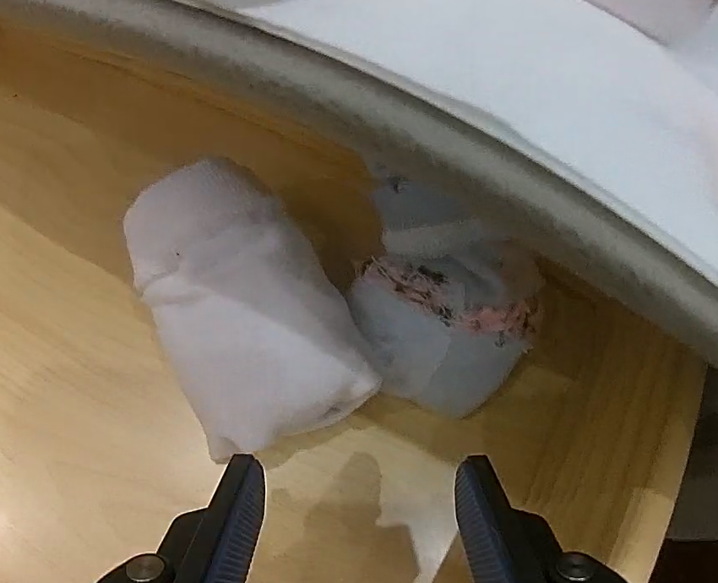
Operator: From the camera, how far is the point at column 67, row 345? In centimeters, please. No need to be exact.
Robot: 20 centimeters.
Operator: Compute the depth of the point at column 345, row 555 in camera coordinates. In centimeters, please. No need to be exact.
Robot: 18 centimeters.
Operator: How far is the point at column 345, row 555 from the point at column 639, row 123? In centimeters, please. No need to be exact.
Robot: 17 centimeters.
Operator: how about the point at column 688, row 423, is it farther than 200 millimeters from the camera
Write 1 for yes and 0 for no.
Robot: 0
